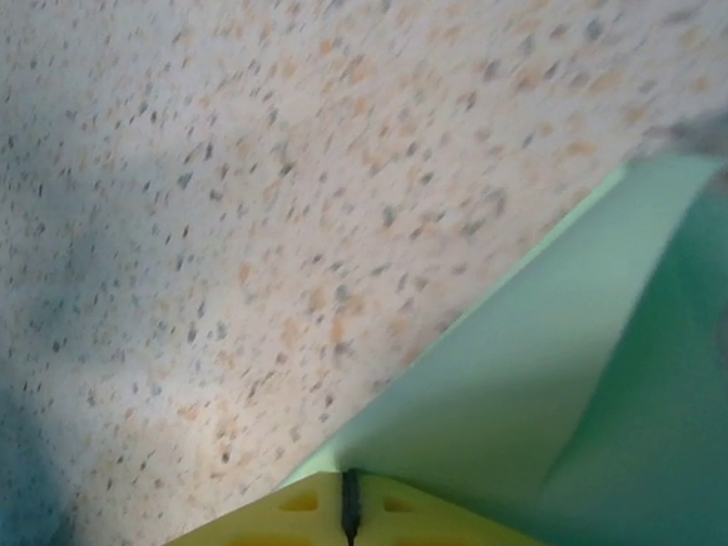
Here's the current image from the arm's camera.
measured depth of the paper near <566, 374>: 3.0 inches.
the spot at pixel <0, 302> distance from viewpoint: 7.3 inches.
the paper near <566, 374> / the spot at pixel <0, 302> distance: 7.2 inches.
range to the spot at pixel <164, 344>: 5.2 inches.
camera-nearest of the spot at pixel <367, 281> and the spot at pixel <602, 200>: The spot at pixel <602, 200>.
